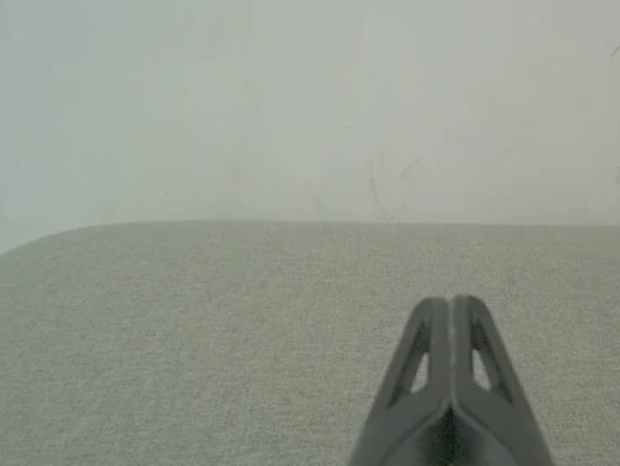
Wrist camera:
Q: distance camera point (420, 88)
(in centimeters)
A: ~58.2 cm.
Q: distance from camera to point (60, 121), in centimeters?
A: ~67.3 cm.
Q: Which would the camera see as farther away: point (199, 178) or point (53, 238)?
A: Point (199, 178).
